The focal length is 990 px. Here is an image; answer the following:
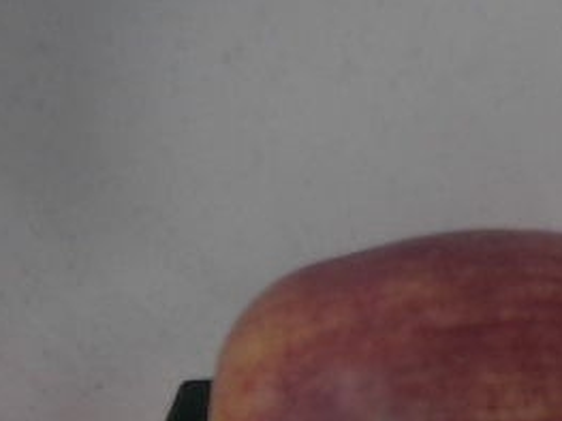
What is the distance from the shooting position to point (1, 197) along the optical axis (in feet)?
0.598

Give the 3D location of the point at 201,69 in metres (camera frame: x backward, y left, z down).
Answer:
(-0.184, 0.014, -0.026)

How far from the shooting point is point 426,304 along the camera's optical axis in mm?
126

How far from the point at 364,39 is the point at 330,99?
0.013 m

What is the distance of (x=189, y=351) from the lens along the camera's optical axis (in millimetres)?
194

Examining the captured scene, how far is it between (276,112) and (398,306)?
69 mm

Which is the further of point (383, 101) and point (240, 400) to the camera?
point (383, 101)

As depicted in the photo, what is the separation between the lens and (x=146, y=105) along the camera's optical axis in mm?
186

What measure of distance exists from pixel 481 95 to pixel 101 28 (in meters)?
0.071

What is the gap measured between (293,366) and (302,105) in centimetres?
7.1

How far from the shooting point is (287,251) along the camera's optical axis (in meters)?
0.197

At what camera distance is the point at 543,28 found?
6.95 inches

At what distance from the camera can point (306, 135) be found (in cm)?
18.8

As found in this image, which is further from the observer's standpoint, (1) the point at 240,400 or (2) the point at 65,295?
(2) the point at 65,295

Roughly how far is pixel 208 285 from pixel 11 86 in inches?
2.06

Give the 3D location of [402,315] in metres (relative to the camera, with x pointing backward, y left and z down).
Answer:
(-0.126, -0.016, 0.013)

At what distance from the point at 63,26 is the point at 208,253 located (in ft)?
0.167

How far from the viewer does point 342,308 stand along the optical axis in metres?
0.129

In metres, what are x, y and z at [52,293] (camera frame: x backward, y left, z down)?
(-0.187, 0.042, 0.015)

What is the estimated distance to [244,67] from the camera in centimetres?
18.3

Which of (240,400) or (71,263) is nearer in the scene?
(240,400)
